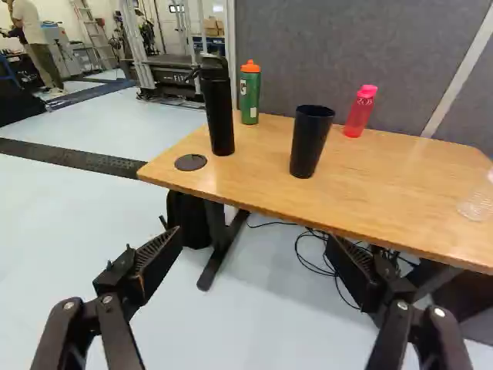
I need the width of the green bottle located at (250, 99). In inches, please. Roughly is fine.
3 in
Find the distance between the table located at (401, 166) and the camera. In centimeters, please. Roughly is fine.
55 cm
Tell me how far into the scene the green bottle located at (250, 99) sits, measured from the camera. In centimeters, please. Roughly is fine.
69 cm
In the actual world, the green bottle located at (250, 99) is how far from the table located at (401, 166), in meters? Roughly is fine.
0.55 m
